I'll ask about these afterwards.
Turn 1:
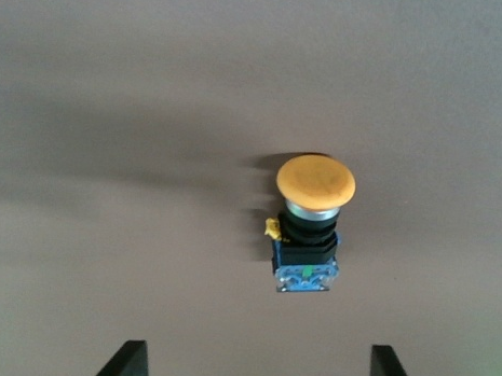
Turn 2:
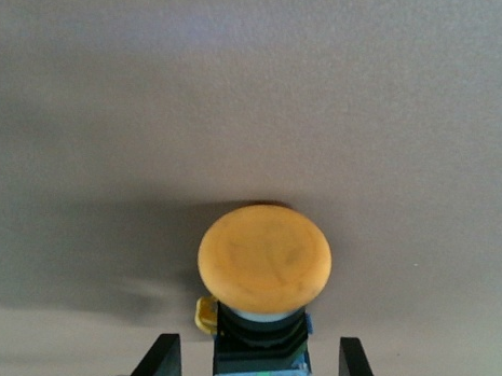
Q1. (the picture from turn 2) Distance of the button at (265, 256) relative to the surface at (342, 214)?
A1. 3.5 cm.

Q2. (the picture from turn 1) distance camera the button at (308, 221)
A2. 20.7 cm.

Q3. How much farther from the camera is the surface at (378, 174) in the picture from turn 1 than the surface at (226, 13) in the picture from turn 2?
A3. 13.1 cm.

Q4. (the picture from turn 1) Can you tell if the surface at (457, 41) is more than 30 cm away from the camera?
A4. Nope.

